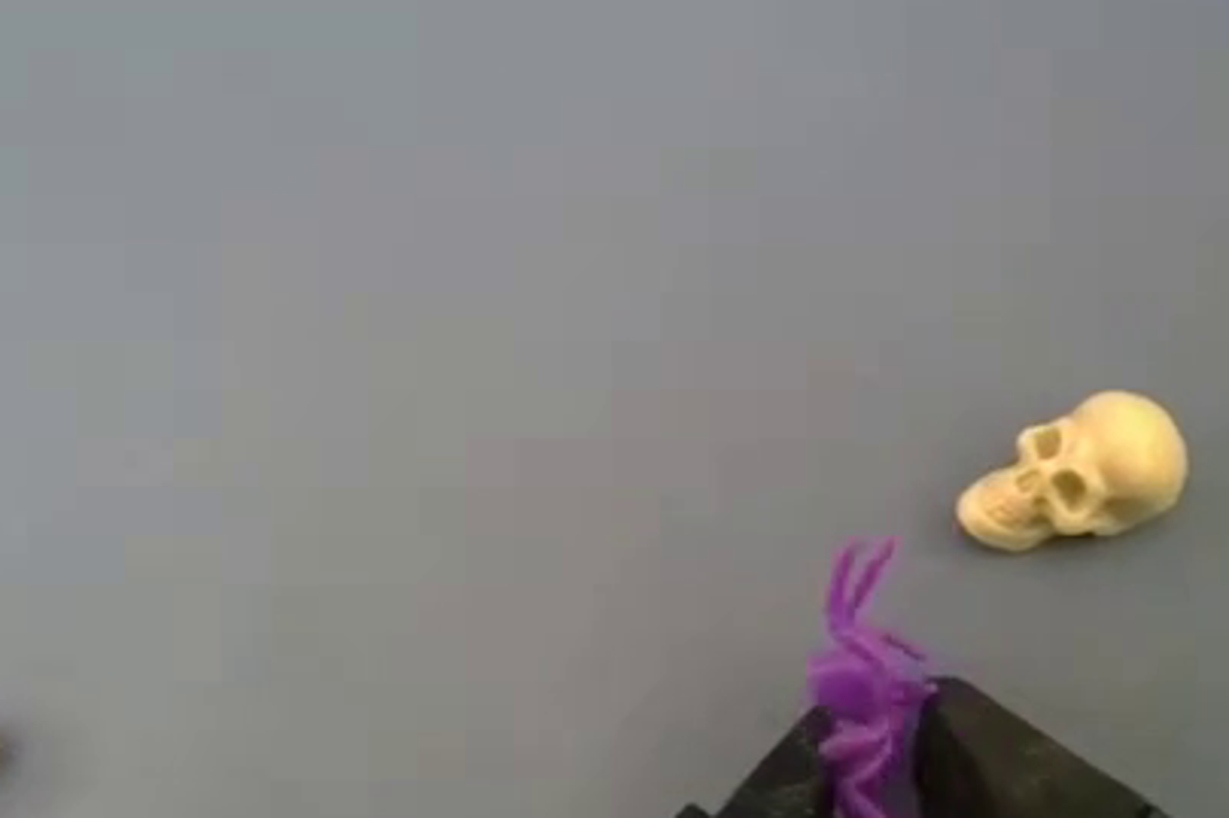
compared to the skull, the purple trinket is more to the left in this shot.
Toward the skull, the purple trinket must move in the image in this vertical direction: up.
